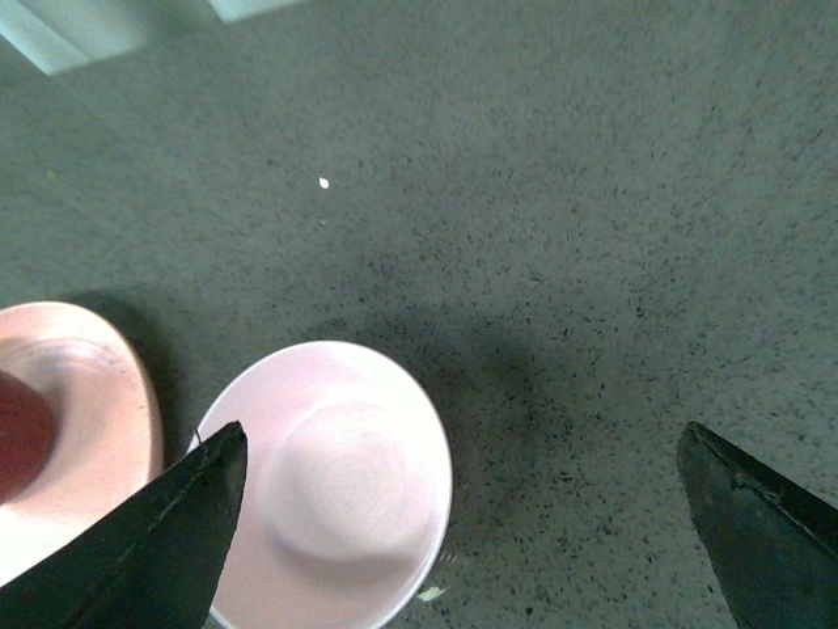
In image space from the wrist cam, does the gripper go up or down toward the small pale scrap @ (432,592)?
down
How far into the scene is the small pale scrap @ (432,592), counting from the camera (centimetres)?
22.0
